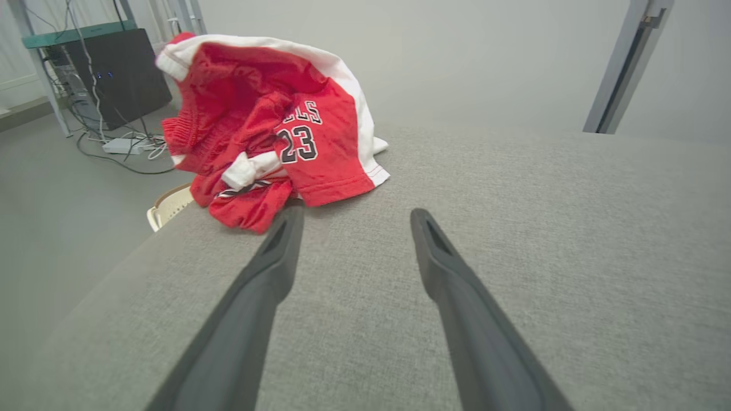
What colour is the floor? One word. Grey
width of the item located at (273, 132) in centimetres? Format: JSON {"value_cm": 18.9}
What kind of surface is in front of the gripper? A flat grey fabric-like surface
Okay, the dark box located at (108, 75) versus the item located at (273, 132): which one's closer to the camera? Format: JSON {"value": "item located at (273, 132)"}
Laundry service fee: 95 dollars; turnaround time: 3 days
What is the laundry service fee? The laundry service fee is 95 dollars.
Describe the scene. Two dark gripper fingers reach over a wide grey surface. A crumpled red and white sports garment with the number 23 lies near the far left edge. Behind it are a dark boxy object, some tangled cables and a pale wall.
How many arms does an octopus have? An octopus has eight arms.
